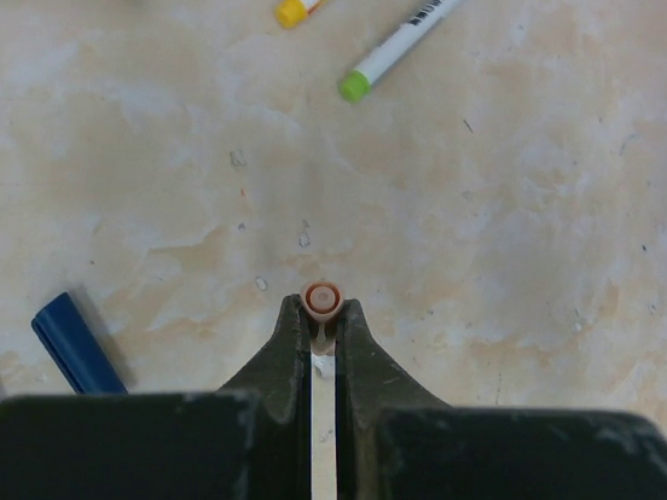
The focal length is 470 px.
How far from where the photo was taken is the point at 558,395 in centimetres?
24.3

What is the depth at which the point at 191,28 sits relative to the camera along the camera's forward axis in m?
0.166

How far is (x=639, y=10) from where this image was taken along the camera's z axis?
9.87 inches

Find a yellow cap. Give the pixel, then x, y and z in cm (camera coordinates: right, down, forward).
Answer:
(291, 10), at (-1.5, -8.7, 17.1)

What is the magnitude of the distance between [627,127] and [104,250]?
0.261m

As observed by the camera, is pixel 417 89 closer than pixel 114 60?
No

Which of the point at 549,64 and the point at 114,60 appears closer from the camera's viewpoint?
the point at 114,60

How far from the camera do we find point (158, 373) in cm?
16.8

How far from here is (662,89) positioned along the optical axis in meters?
0.260

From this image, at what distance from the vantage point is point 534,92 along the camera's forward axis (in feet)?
0.743

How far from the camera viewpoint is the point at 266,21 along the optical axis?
17.6cm

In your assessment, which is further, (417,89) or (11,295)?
(417,89)

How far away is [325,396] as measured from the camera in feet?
0.337

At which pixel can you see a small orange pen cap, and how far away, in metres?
(322, 297), 0.128 metres

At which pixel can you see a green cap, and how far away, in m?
(354, 83), 0.182 m

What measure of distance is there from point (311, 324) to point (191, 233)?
0.235 feet

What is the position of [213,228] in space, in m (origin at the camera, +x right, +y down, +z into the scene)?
(-0.044, -0.008, 0.173)

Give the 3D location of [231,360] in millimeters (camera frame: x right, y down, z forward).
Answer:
(-39, 42, 178)

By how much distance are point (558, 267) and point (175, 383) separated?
0.188 meters

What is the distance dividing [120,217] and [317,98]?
0.086 meters
